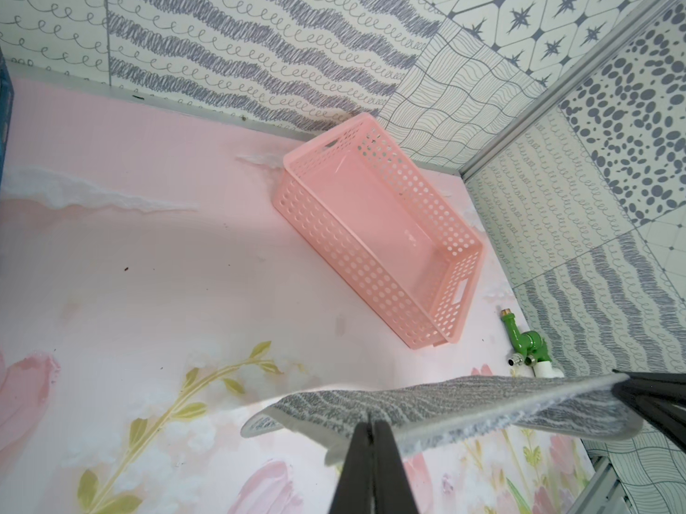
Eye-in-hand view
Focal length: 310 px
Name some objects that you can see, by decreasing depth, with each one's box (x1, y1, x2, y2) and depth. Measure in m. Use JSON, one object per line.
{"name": "green toy", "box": [501, 309, 550, 366], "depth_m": 0.649}
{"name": "pink plastic basket", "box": [273, 114, 485, 349], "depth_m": 0.574}

